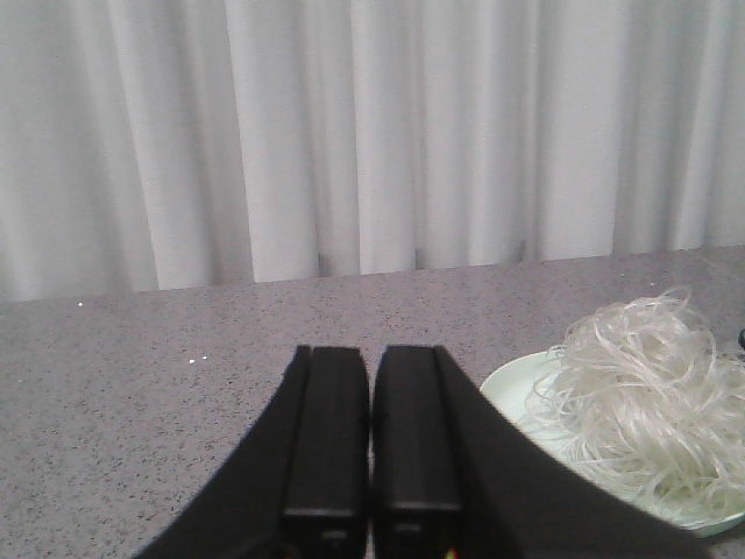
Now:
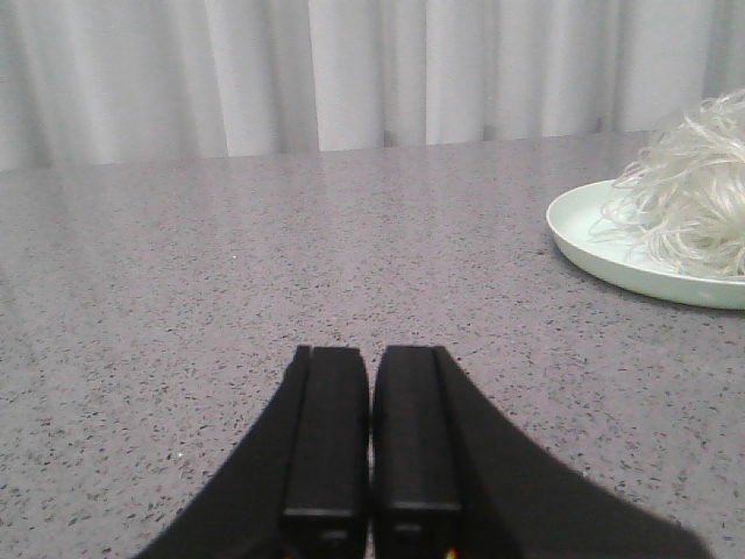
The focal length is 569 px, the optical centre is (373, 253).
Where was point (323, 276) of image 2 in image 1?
hidden
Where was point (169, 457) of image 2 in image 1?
out of view
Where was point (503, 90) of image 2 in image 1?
[432, 219]
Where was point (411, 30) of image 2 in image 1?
[342, 166]
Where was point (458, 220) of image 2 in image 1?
hidden
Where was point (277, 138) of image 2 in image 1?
[210, 268]
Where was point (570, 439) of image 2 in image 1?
out of view
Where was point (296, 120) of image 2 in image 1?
[229, 249]
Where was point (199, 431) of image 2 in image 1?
out of view
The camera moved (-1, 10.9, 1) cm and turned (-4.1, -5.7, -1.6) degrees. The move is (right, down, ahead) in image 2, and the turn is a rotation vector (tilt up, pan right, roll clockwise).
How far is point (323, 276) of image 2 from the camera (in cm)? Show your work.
Same point in image 1: hidden, so can't triangulate
Estimated depth ≈ 37.0 cm
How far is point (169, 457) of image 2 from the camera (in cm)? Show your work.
Same point in image 1: out of view, so can't triangulate
Estimated depth ≈ 22.7 cm
